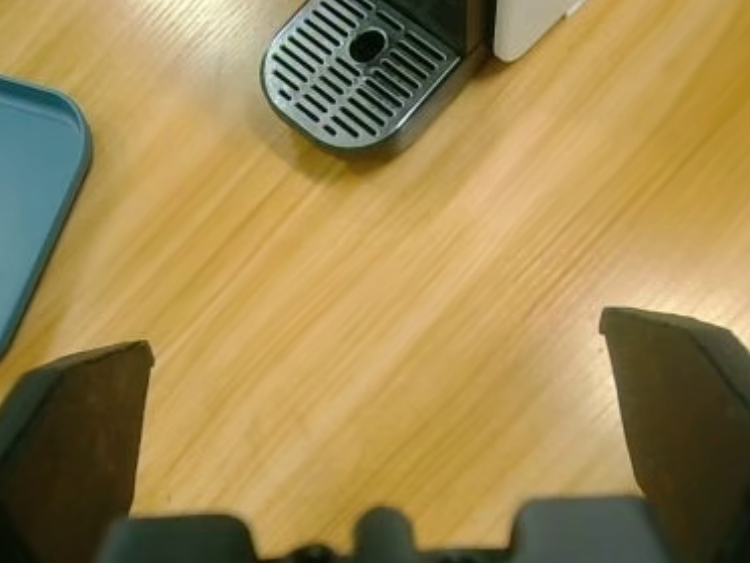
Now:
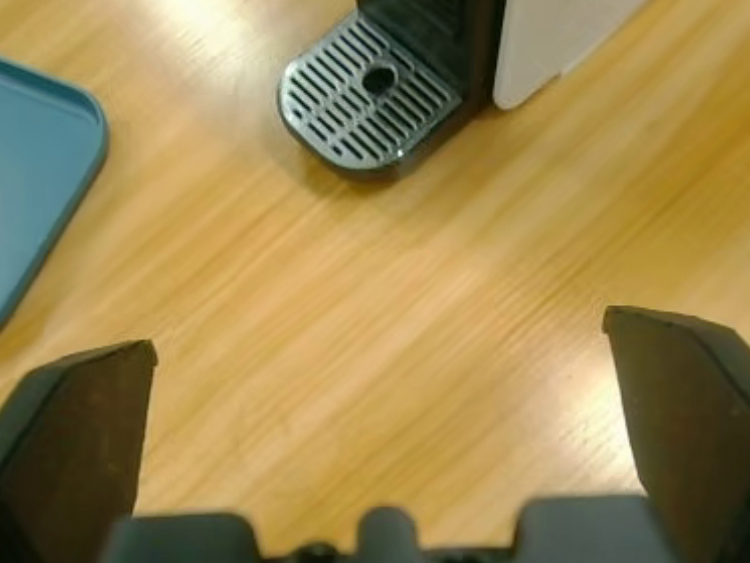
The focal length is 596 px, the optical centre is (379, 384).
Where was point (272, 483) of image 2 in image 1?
[295, 489]
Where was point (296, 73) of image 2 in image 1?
[278, 49]
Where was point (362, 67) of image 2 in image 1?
[348, 34]
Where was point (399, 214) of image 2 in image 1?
[402, 190]
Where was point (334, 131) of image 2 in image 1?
[324, 109]
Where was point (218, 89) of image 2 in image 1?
[199, 74]
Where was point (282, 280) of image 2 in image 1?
[286, 274]
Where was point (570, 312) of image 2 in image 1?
[595, 279]
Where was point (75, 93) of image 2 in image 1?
[52, 97]
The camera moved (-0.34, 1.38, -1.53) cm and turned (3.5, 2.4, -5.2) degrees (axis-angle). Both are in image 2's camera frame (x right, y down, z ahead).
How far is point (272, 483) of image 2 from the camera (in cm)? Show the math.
In image 1: (295, 489)
Lens distortion: small
Corrected for the turn = (295, 489) rotated by (-3.5, -2.4, 5.2) degrees = (257, 518)
Disparity in y = 518 − 483 = 35 px
Pixels from centre = 518 − 384 = 134 px
Depth = (focal length × move down − pixels from centre × move ahead) / disparity = (596 × 1.38 − 134 × (-1.53)) / 35 = (822.48 − (-205.02)) / 35 = 1027.5 / 35 = 29.4 cm
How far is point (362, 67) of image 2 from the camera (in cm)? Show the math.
In image 1: (348, 34)
Lens distortion: small
Corrected for the turn = (348, 34) rotated by (-3.5, -2.4, 5.2) degrees = (354, 78)
Disparity in y = 78 − 67 = 11 px
Pixels from centre = 78 − 384 = -306 px
Depth = (focal length × move down − pixels from centre × move ahead) / disparity = (596 × 1.38 − (-306) × (-1.53)) / 11 = (822.48 − 468.18) / 11 = 354.3 / 11 = 32.2 cm
